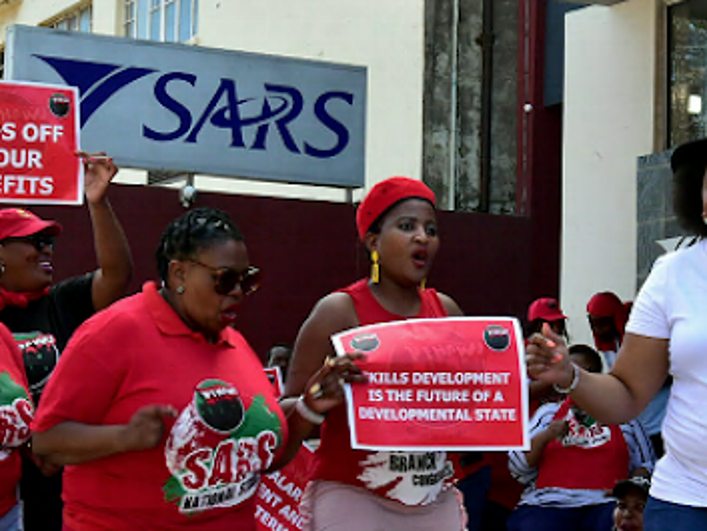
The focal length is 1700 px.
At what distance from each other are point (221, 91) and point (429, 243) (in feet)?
32.3

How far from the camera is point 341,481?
5.33 metres

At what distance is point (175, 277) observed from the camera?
5.12m

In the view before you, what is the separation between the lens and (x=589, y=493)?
8.78 m

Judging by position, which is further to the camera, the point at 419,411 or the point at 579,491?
the point at 579,491

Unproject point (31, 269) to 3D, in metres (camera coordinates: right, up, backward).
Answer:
(-1.18, -0.02, -6.35)

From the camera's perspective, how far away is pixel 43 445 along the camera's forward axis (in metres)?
4.93

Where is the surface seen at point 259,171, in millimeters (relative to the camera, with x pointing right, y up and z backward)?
(-834, 835, -15281)

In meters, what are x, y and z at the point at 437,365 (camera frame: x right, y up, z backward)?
(0.26, -0.31, -5.20)

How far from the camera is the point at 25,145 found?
30.2 ft

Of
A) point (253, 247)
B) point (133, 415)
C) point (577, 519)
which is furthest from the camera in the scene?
point (253, 247)

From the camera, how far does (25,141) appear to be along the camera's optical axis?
920cm

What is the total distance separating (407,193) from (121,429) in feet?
4.51

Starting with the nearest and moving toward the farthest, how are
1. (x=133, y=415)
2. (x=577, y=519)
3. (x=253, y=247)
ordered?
(x=133, y=415) → (x=577, y=519) → (x=253, y=247)

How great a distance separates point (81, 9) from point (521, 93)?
9.98 metres

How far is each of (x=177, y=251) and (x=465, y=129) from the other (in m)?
11.7

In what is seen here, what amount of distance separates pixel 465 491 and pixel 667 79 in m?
4.44

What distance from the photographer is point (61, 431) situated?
16.0 feet

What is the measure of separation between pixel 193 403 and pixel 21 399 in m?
0.87

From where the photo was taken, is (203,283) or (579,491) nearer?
(203,283)

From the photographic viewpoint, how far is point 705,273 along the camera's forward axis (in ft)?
14.8

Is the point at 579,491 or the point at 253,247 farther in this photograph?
the point at 253,247

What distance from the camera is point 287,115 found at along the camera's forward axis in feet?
50.9
